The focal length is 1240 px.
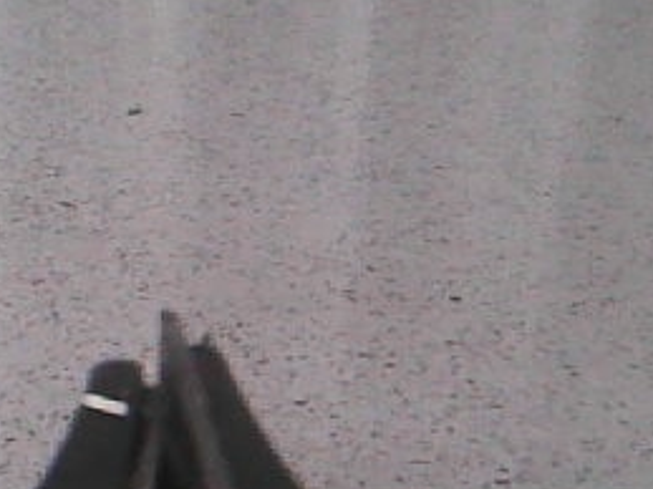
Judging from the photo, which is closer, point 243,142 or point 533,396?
point 533,396

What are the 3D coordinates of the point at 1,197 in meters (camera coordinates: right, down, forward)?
(-0.106, -0.014, 0.397)

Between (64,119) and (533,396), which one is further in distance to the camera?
(64,119)

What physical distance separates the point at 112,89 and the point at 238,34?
0.105 m

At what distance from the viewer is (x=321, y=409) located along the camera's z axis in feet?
1.009

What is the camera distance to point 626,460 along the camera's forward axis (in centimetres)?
30.4

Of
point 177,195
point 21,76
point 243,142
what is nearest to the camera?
point 177,195

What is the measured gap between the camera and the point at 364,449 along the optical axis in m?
0.296

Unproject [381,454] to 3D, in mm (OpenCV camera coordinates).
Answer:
(12, 47, 295)

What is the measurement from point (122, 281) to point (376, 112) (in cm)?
17.6

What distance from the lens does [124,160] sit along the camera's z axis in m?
0.433

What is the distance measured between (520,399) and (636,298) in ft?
0.233

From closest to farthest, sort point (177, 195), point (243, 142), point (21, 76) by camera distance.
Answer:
point (177, 195), point (243, 142), point (21, 76)

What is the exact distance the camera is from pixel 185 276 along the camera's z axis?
1.186ft

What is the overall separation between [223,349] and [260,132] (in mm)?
158

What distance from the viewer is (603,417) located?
0.318 m

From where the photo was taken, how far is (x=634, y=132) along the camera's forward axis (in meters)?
0.500

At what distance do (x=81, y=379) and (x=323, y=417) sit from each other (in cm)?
6.0

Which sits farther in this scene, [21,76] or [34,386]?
[21,76]

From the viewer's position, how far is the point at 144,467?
92 millimetres

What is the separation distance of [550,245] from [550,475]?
0.119 m

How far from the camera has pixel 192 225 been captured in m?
0.391

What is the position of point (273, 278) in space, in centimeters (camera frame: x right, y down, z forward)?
(-1.5, 1.0, 36.5)
